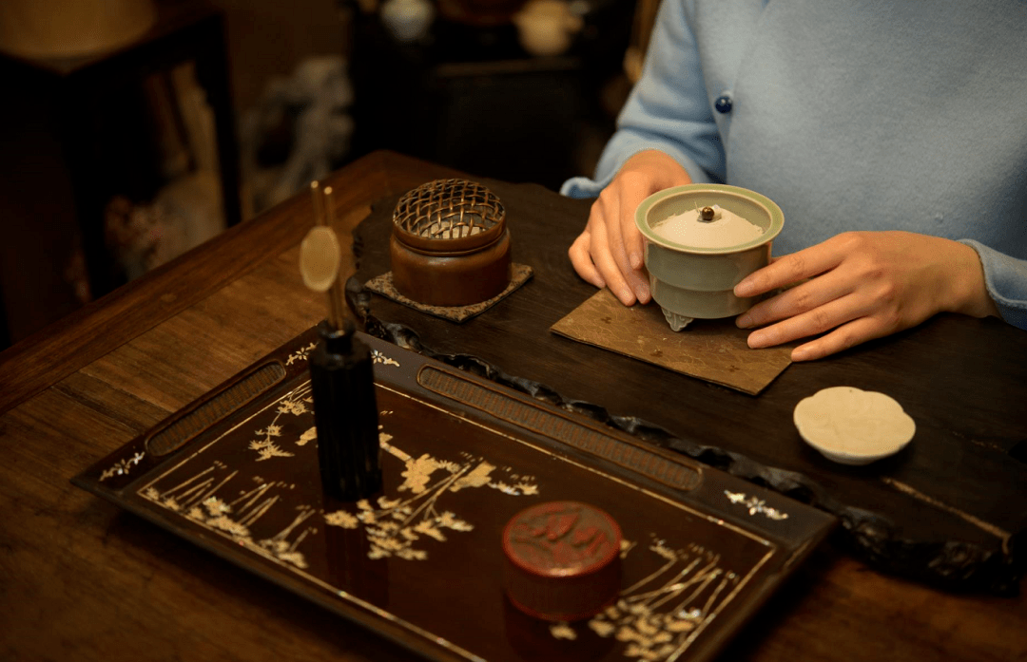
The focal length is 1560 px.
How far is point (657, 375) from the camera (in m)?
1.076
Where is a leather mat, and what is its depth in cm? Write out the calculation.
Position in the image: (672, 347)
Opposite edges: (566, 316), (784, 369)
Size in pixels = sqrt((784 - 566)^2 + (369 - 316)^2) = 224 px
Real size: about 15.9 cm
Depth = focal length * real size / size in pixels = 1560 * 15.9 / 224 = 110.7 cm
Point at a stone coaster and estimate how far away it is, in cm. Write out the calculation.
Position in the image: (451, 310)
Opposite edges: (371, 290), (527, 281)
Size in pixels = sqrt((527 - 371)^2 + (290 - 281)^2) = 156 px
Real size: about 11.7 cm
Depth = focal length * real size / size in pixels = 1560 * 11.7 / 156 = 117.0 cm
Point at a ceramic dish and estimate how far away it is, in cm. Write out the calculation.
Position in the image: (700, 265)
Opposite edges: (664, 313), (746, 189)
Size in pixels = sqrt((746 - 664)^2 + (313 - 189)^2) = 149 px
Real size: about 10.5 cm
Depth = focal length * real size / size in pixels = 1560 * 10.5 / 149 = 109.9 cm
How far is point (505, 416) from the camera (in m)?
1.036
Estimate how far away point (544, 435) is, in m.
1.020
